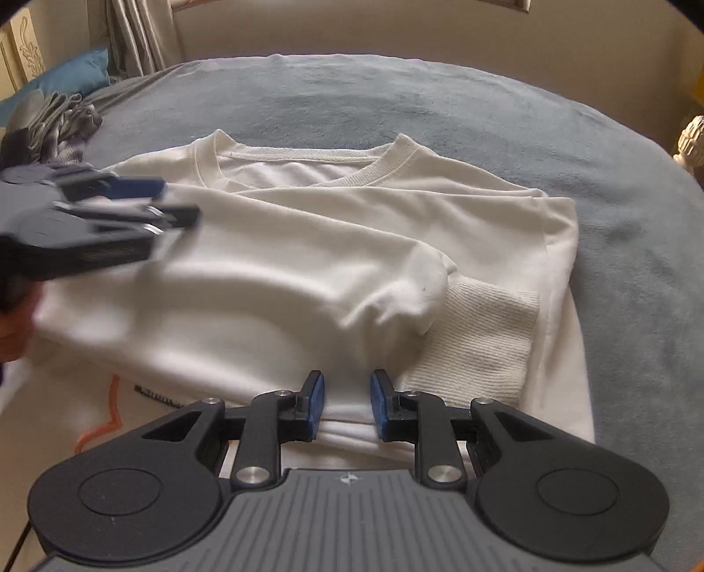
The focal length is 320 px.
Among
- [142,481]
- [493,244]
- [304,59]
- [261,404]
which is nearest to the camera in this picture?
[142,481]

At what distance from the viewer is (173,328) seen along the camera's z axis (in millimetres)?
158

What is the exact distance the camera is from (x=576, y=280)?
0.621 ft

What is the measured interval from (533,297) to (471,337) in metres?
0.045

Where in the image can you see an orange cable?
[115,418]

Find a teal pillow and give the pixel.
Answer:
(75, 75)

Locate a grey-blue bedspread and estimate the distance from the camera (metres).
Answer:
(440,101), 0.331 metres

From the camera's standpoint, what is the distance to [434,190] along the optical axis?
0.226 meters

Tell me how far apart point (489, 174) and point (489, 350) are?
0.159 metres

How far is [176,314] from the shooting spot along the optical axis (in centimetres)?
16.3

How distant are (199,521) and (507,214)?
231 mm

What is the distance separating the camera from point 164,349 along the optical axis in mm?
148

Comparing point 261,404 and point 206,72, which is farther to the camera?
point 206,72

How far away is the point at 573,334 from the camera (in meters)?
0.159

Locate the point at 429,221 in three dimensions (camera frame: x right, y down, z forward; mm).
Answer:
(52, -54, 205)

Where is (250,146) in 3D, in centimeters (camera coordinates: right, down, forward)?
(-9.5, -15.2, 28.0)

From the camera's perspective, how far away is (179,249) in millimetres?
196

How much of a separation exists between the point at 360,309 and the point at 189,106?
41.2 cm

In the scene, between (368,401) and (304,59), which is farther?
(304,59)

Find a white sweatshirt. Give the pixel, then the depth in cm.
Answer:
[308,273], 18.0 cm

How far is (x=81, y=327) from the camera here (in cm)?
15.8
